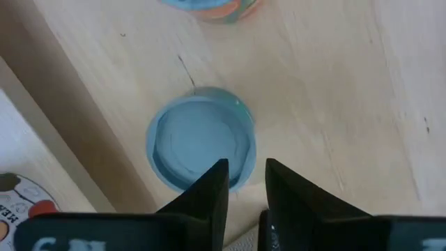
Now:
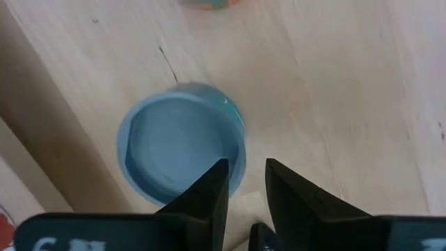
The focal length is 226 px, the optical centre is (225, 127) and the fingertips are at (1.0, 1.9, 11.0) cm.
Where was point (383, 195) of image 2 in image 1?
[377, 182]
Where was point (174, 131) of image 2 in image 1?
[193, 129]
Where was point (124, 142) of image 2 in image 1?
[154, 143]
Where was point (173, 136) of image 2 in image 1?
[193, 134]
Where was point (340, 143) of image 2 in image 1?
[338, 136]
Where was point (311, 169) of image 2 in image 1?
[313, 160]
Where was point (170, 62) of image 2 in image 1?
[188, 69]
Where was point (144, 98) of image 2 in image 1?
[167, 102]
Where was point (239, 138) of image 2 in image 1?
[250, 133]
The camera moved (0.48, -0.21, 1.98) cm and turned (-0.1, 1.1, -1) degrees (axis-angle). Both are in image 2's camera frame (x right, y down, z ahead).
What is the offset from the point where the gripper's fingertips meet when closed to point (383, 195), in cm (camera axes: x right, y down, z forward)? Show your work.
In image 1: (377, 182)
Lens distortion: small, but the point shifts too little to triangulate reliably
Depth ≈ 13.8 cm
Right of the camera ≈ 9.8 cm
Down from the camera ≈ 4.2 cm
From the fingertips = (right, down, depth) - fingertips = (9.8, 4.2, 13.8) - (1.0, 1.9, 11.0) = (8.8, 2.3, 2.8) cm
Between the fingers? no
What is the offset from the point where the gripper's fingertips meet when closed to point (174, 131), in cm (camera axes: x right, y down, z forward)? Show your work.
In image 1: (193, 129)
Lens distortion: small
Without the rotation = (193, 129) rotated by (0.1, -1.1, 1) degrees = (189, 128)
Parallax in x = 189 - 174 = 15 px
Pixels from centre = 189 - 225 = -36 px
Depth = (focal length · move right - pixels from centre · move ahead) / parallax = (226 · 0.48 - (-36) · 1.98) / 15 = (108.48 - (-71.28)) / 15 = 179.76 / 15 = 12.0 cm
Right of the camera = (x - centre x) · depth / focal length = (174 - 225) · 12.0 / 226 = -2.7 cm
Down from the camera = (y - centre y) · depth / focal length = (131 - 127) · 12.0 / 226 = 0.2 cm
From the fingertips = (right, down, depth) - fingertips = (-2.7, 0.2, 12.0) - (1.0, 1.9, 11.0) = (-3.7, -1.7, 1.0) cm
Between the fingers? maybe
